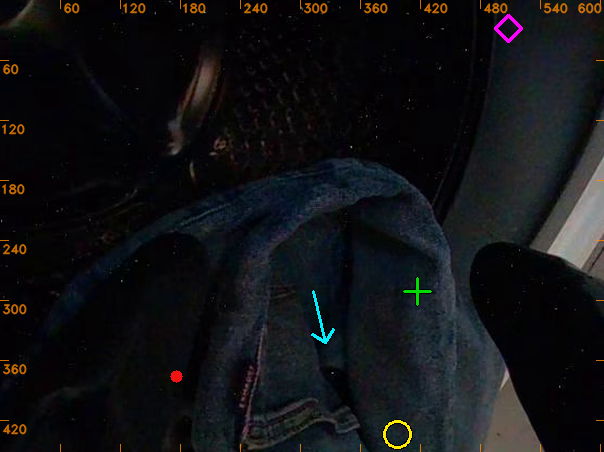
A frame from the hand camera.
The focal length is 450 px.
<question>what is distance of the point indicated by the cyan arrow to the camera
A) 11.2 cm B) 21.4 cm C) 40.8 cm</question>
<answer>B</answer>
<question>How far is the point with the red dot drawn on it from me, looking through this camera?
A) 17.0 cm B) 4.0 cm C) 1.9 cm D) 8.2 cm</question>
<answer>D</answer>
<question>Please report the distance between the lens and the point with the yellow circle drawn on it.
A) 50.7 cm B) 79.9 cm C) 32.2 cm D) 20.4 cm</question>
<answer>D</answer>
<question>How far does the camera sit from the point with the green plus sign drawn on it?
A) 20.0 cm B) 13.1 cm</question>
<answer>A</answer>
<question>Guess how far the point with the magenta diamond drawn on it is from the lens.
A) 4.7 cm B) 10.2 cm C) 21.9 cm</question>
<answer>C</answer>
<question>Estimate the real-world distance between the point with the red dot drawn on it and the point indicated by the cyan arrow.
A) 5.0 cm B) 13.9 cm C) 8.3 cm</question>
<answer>B</answer>
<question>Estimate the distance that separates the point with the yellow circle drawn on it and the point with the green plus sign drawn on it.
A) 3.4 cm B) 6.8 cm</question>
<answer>B</answer>
